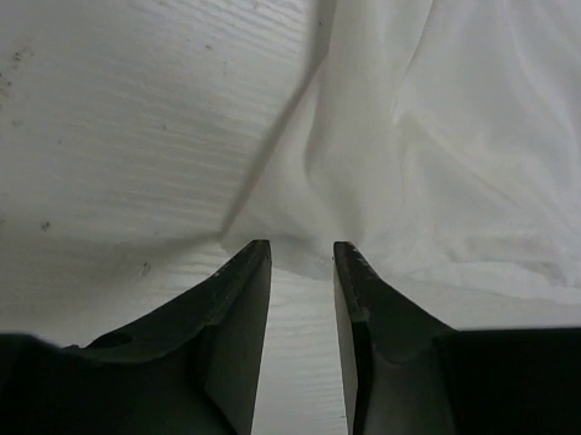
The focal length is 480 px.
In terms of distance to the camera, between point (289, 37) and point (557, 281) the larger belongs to point (557, 281).
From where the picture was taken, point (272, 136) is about 15.9 cm away.
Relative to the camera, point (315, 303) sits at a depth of 18.9 cm.
